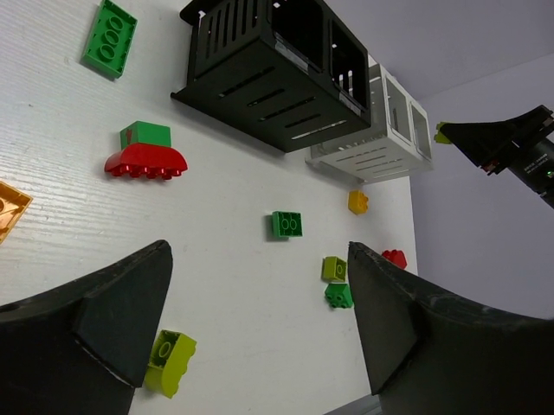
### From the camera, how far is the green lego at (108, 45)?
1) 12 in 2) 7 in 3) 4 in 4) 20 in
1

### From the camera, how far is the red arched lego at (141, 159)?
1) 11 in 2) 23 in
1

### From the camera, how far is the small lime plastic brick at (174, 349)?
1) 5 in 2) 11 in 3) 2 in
2

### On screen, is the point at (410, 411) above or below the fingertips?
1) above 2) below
2

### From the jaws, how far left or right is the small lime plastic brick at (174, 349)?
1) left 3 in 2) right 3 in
1

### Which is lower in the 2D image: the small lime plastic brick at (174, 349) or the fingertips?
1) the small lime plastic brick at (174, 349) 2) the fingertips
1

